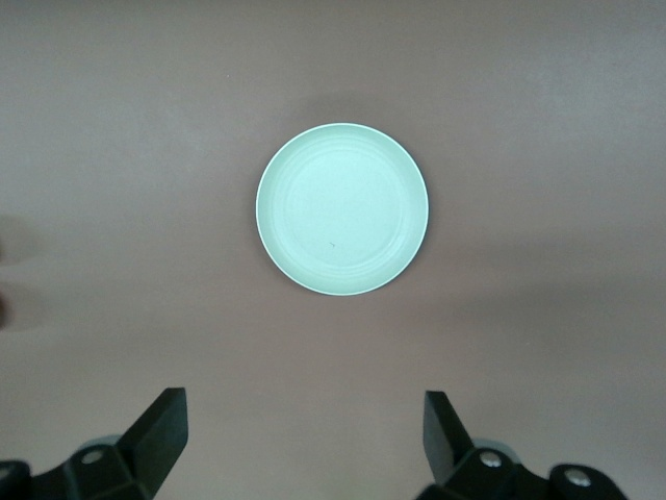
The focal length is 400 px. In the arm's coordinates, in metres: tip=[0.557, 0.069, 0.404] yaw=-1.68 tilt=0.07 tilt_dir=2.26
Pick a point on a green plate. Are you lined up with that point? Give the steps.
Green plate: pixel (343, 197)
Going straight down, the gripper lands at: (339, 247)
Offset right in the image ≈ 0.008 m
Offset up in the image ≈ 0.067 m
Image right, in the arm's axes = (cos(yaw), sin(yaw)) = (cos(-1.68), sin(-1.68)) = (-0.109, -0.994)
Image up, in the arm's axes = (-sin(yaw), cos(yaw)) = (0.994, -0.109)
Move = offset right × image right + offset up × image up = 0.008 × (-0.109, -0.994) + 0.067 × (0.994, -0.109) = (0.066, -0.015) m
New position = tip + move = (0.557, 0.069) + (0.066, -0.015) = (0.623, 0.054) m
Distance to move = √(0.066² + (-0.015)²) = 0.068 m
Lined up (within 0.02 m)? 0.068 ≥ 0.02, so no
